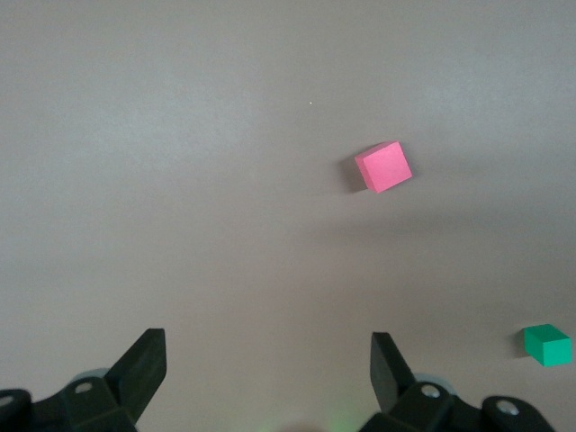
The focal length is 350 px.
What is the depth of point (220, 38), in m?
0.54
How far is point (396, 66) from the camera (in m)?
0.55
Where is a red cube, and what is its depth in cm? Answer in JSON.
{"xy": [382, 167], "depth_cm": 52.8}
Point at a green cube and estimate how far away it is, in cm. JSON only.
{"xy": [548, 344], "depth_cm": 60.6}
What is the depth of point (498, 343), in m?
0.66
